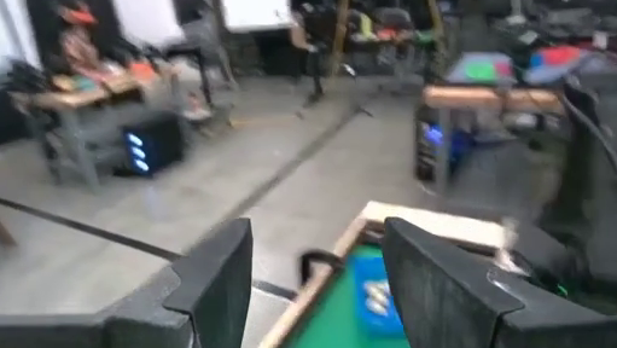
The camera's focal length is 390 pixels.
Between the surface at (262, 65) and the surface at (411, 158), the one closer to the camera is the surface at (411, 158).
Between the surface at (82, 338) and the surface at (68, 115), the one that lies farther from the camera is the surface at (68, 115).
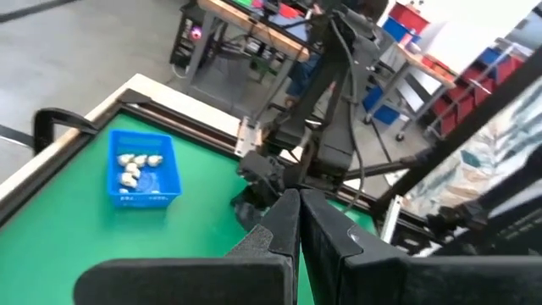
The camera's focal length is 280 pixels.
Between the surface at (2, 105) and the surface at (494, 62), the one closer to the camera is the surface at (2, 105).
Between the surface at (212, 203) and the surface at (452, 101), the one that lies farther from the camera is the surface at (452, 101).
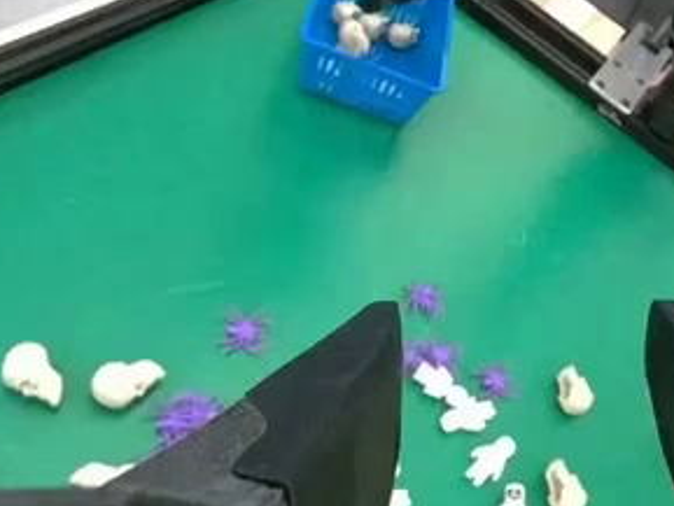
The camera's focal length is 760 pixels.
Between the surface at (628, 141) and the surface at (248, 64), the one closer to the camera is the surface at (248, 64).
Between the surface at (164, 376) and the surface at (525, 346), the one that lies farther from the camera is the surface at (525, 346).
